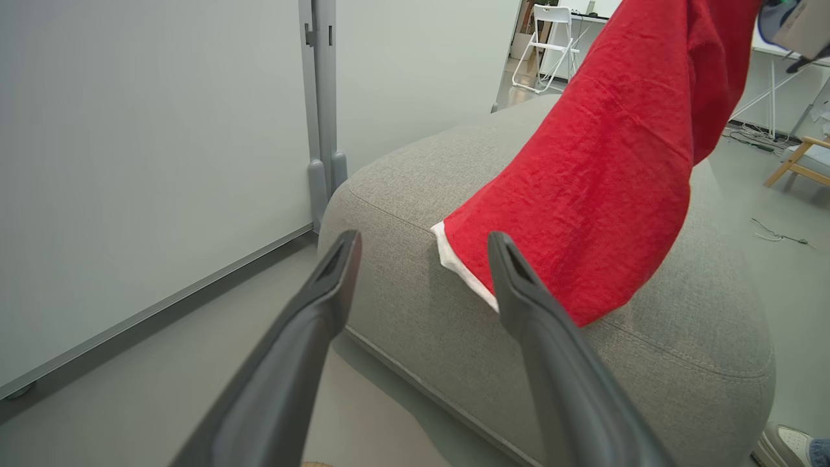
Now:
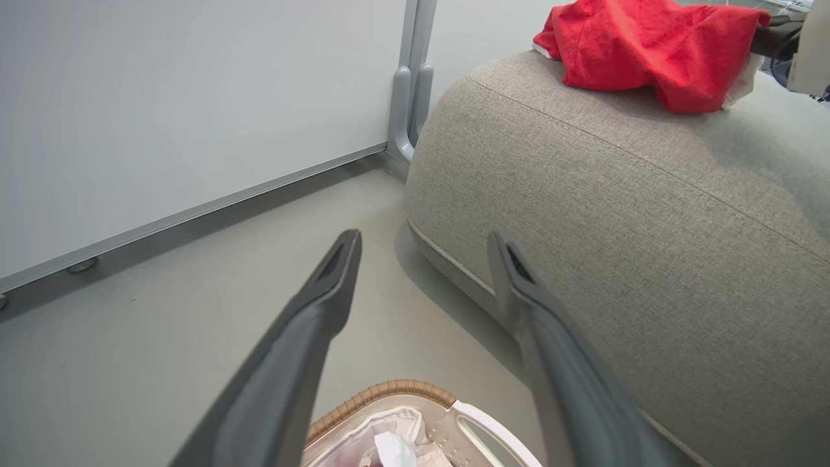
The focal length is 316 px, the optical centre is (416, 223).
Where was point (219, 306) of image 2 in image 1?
[154, 412]
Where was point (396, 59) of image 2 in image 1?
[307, 155]
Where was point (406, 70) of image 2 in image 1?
[318, 162]
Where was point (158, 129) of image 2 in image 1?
[82, 262]
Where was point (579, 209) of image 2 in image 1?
[429, 293]
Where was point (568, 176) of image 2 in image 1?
[417, 267]
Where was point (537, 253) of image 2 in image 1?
[412, 328]
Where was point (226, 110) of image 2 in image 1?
[146, 233]
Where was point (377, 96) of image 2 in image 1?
[295, 188]
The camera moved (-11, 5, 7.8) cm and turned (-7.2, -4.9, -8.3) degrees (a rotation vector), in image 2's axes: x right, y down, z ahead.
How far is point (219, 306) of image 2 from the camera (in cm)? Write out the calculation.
Same point in image 1: (154, 412)
Lens distortion: too large to triangulate
Estimated depth ≈ 43.4 cm
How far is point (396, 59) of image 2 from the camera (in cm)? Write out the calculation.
Same point in image 1: (307, 155)
Lens distortion: small
Without the rotation = (307, 155) rotated by (7.2, 4.9, 8.3) degrees = (347, 101)
Disparity in x = 347 - 396 = -49 px
Pixels from centre = 347 - 416 = -69 px
Depth = (focal length · move right - pixels from centre · move ahead) / disparity = (316 · (-11) - (-69) · 7.8) / (-49) = (-3476 - (-538.2)) / (-49) = -2937.8 / (-49) = 60.0 cm
